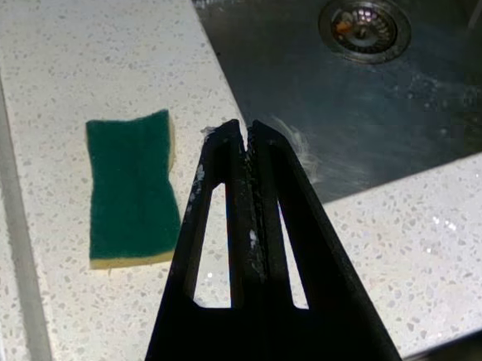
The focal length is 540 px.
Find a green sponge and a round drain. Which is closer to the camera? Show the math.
Green sponge: pixel (134, 229), depth ≈ 32.4 cm
Round drain: pixel (366, 32), depth ≈ 70.2 cm
Compare the depths: 32.4 < 70.2
Answer: green sponge
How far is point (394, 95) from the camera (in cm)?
65.6
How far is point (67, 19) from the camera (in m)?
0.413
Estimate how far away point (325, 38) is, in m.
0.696
